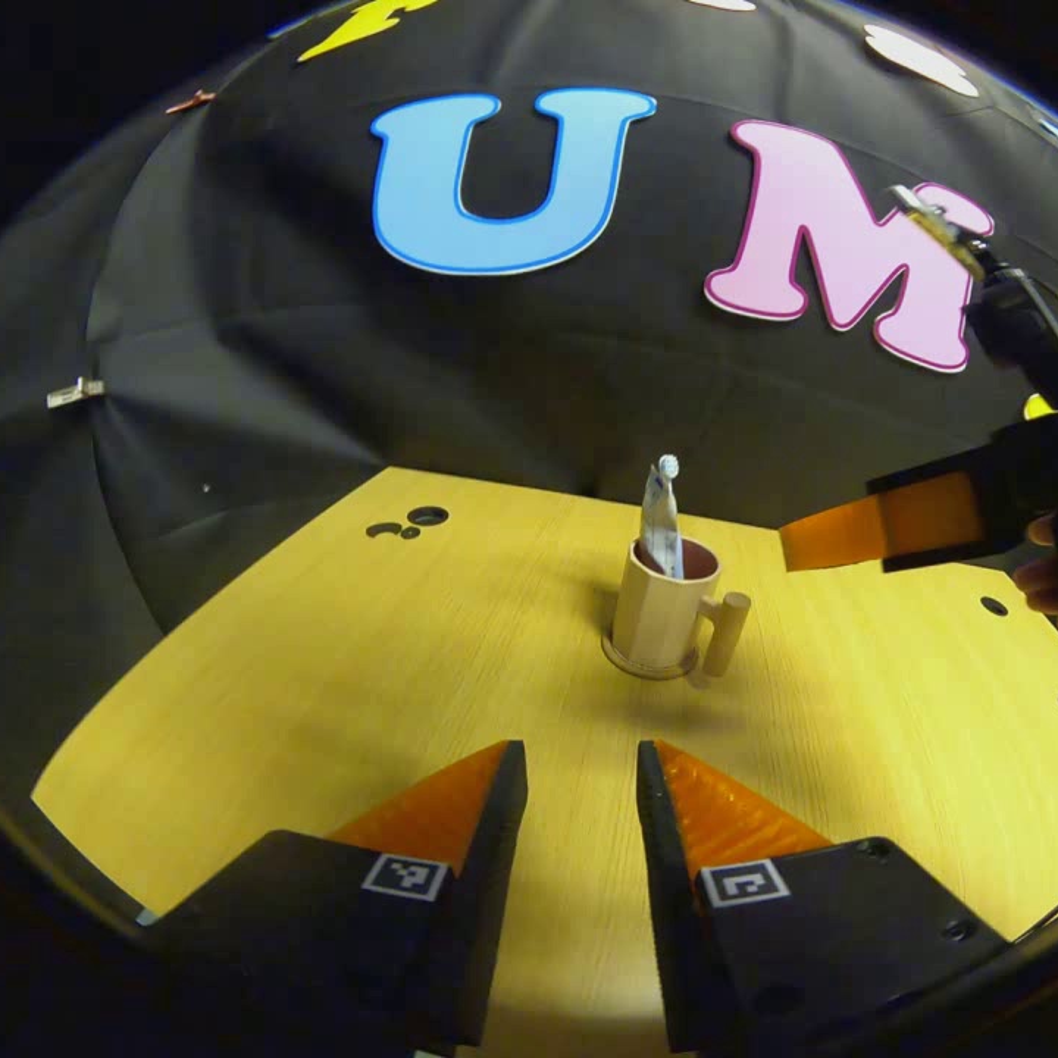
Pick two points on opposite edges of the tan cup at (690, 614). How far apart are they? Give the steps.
Real span ~ 10.1 cm
Opposite edges: (619, 594), (740, 629)
Span in the image = sqrt((740 - 619)**2 + (629 - 594)**2) = 126 px
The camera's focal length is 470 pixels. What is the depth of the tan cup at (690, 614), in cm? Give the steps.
Distance from the camera = focal length * real span / span in the image = 470 * 10.1 / 126 = 37.7 cm
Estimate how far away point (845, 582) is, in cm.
57.5
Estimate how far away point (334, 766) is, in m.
0.250
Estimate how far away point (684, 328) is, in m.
0.474
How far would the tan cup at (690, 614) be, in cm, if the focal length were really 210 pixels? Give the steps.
Distance from the camera = focal length * real span / span in the image = 210 * 10.1 / 126 = 16.8 cm
